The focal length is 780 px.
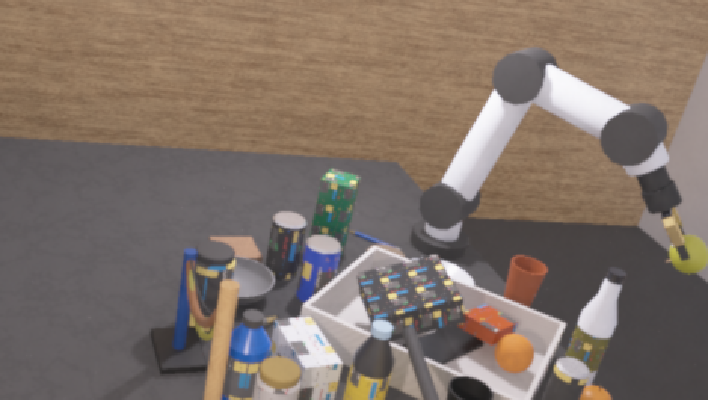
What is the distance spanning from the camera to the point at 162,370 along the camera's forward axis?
1189mm

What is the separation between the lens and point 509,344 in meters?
1.359

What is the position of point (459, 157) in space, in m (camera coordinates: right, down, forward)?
(0.229, -0.091, 1.686)

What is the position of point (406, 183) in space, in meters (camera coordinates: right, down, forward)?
(0.144, -0.045, 2.115)

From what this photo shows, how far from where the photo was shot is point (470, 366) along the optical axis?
138.1 centimetres

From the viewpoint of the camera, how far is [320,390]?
1200 mm

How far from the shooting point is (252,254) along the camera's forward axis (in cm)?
152.9

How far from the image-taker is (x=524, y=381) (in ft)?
4.505

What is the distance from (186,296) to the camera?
1196mm

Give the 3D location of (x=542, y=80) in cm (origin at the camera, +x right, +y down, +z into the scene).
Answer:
(36.9, -23.3, 153.2)

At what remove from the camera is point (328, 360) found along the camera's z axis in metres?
1.194

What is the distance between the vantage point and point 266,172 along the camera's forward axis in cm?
198.7
